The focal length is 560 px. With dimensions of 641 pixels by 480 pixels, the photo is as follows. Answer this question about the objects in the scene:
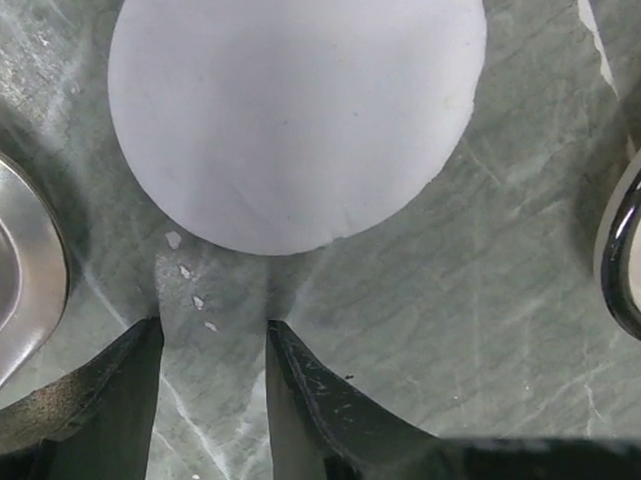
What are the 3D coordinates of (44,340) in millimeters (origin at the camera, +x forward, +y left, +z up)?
(138, 73, -27)

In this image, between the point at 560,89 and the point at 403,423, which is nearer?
the point at 403,423

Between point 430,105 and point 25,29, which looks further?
point 430,105

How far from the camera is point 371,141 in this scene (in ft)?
0.419

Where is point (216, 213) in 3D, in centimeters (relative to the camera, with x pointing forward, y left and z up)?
(13.0, 2.5, 0.6)

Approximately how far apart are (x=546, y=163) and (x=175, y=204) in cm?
8.9

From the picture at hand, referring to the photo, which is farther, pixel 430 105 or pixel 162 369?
pixel 162 369

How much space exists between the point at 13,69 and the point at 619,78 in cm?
13.0

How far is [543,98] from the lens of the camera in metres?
0.134

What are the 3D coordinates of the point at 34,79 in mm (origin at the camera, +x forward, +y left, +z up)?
(106, 58, 33)

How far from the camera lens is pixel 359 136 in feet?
0.415

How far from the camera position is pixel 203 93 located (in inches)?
4.52

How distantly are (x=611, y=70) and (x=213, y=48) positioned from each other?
3.43 inches

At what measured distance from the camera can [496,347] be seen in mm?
175

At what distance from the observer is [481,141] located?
0.136 meters

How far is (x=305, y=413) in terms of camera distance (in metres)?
0.084

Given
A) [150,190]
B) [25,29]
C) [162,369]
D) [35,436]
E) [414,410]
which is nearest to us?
[35,436]

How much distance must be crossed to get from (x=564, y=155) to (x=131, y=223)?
0.104m

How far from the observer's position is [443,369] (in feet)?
0.577

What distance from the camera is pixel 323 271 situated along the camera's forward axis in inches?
5.79

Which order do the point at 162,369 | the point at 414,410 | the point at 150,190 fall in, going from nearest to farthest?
the point at 150,190, the point at 162,369, the point at 414,410

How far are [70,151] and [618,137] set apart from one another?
0.126m

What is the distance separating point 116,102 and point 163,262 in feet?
0.136
